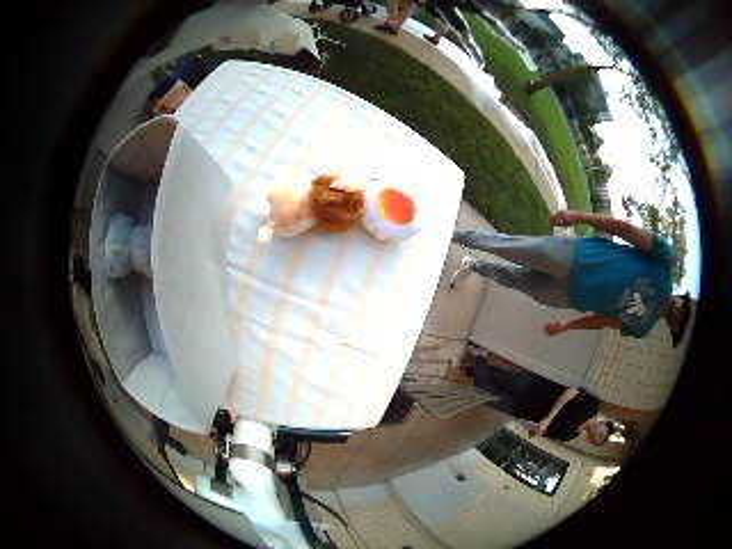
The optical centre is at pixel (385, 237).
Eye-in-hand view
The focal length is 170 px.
Q: Range to the point at (357, 264)? Tell me briefly.
A: Close to 30.0 centimetres.
Q: Depth to the point at (476, 204), please. Tell me briefly.
A: Approximately 142.9 centimetres.
Q: Which is further into the scene, the point at (357, 252) or the point at (486, 362)? Answer in a sentence.
A: That's the point at (486, 362).
Q: Need to know the nearer one: the point at (289, 277) or the point at (534, 209). Tell me briefly.
A: Going with the point at (289, 277).
Q: Tell me if the point at (403, 104) is nearer to the camera than 70 centimetres. (yes/no)
A: no
Q: distance the point at (403, 104) and the point at (357, 264)
Answer in a sentence.
A: The distance is about 152.5 centimetres.
